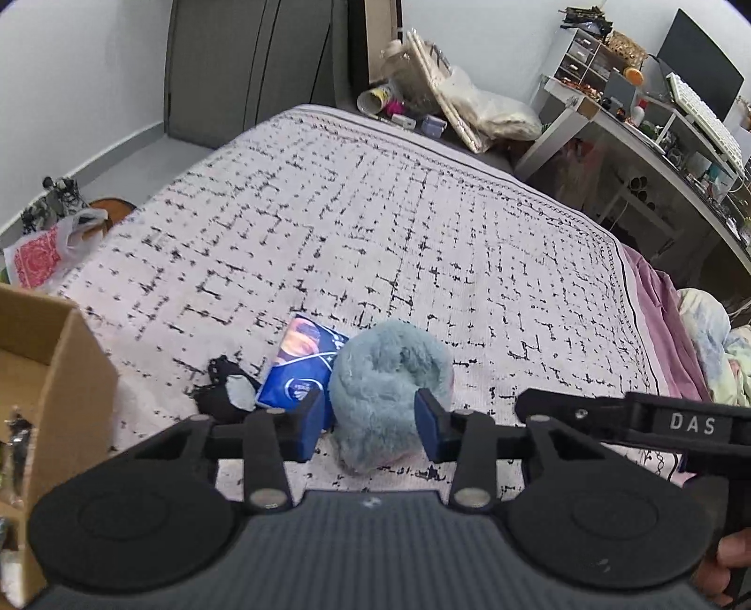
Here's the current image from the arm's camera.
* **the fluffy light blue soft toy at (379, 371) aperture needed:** 7.8 centimeters
